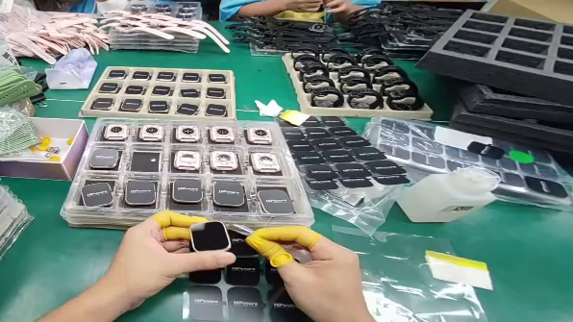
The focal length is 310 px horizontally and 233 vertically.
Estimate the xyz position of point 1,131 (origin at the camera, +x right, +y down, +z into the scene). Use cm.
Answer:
(-36.8, -5.5, 30.5)

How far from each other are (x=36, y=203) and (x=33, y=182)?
0.041 m

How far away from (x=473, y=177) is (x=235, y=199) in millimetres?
265

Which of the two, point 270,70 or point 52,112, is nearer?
point 52,112

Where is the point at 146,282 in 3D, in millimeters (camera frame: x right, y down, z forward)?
(-122, 149, 258)

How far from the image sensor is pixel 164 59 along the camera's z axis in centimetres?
74.8

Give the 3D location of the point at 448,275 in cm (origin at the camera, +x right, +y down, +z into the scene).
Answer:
(16.9, 17.5, 46.3)

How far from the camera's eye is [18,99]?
369 mm

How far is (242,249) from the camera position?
0.356 meters

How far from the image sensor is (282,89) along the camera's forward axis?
28.32 inches

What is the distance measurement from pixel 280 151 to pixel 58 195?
13.16 inches

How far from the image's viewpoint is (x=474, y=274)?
477 mm

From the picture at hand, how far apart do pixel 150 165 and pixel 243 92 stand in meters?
0.359

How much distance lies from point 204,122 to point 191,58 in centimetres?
38.8

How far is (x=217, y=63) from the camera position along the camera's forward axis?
76.3 centimetres

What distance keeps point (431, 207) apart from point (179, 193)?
1.041 feet

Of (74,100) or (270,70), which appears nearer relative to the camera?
(74,100)

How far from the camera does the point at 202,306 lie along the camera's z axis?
1.059 feet

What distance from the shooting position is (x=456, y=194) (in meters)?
0.473

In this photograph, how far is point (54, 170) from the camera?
1.174 feet
